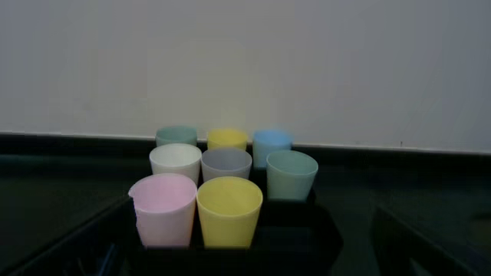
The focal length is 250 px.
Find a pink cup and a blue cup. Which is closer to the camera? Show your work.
Pink cup: at (163, 194), depth ≈ 30.4 cm
Blue cup: at (275, 136), depth ≈ 49.1 cm
Compare the depths: 30.4 < 49.1
Closer: pink cup
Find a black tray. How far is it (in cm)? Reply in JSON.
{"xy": [297, 242], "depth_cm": 33.8}
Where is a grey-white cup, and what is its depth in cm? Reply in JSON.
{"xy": [225, 161], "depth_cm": 40.2}
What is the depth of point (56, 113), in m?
0.493
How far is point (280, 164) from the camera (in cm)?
41.4
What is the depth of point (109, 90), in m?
0.481
